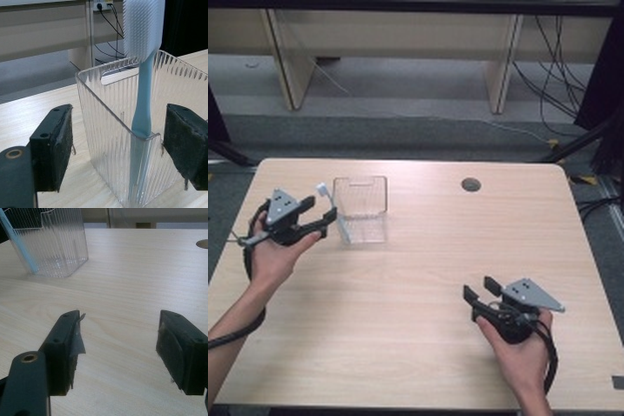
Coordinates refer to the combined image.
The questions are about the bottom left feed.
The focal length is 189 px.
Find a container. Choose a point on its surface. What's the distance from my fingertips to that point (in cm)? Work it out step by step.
Where the fingertips would meet: pixel (117, 326), depth ≈ 11.2 cm
Container: pixel (59, 247), depth ≈ 28.8 cm
Forward = object depth - fingertip depth = 28.8 - 11.2 = 17.6 cm
Right of the fingertips ≈ -7.5 cm
Down from the fingertips ≈ -10.8 cm
Straight-line distance = sqrt(forward^2 + right^2 + down^2) = sqrt(17.6^2 + (-7.5)^2 + (-10.8)^2) = 22.0 cm
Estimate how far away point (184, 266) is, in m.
0.297
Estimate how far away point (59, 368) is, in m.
0.074
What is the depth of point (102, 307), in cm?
25.0
